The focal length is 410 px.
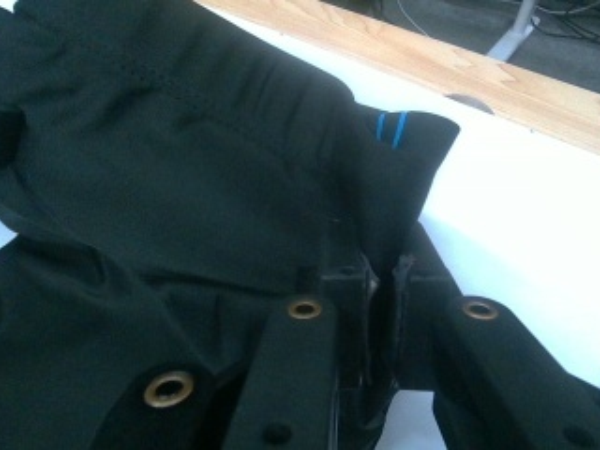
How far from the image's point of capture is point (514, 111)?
29.3cm

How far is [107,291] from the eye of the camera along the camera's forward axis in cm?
17.1

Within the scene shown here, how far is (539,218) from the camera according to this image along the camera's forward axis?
212 mm

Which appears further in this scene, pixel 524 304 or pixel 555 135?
pixel 555 135

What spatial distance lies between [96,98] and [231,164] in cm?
6.2

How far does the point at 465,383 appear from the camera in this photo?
0.059 meters

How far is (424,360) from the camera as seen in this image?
77 millimetres

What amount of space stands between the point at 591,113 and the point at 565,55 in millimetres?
1376

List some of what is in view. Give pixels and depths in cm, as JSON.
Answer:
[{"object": "cloth", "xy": [212, 160], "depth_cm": 15.9}]

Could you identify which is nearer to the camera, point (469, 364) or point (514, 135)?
point (469, 364)

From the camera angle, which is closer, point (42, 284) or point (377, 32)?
point (42, 284)

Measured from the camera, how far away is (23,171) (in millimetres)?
174

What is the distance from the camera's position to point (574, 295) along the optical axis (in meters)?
0.185

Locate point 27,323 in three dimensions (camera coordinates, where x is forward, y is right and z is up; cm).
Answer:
(17.1, -11.0, -4.0)

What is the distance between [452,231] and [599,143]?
6.14 inches

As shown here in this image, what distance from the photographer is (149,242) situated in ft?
0.519

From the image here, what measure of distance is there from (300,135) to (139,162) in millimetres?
64

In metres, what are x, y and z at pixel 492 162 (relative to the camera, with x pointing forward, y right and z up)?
(0.238, 0.116, 0.038)
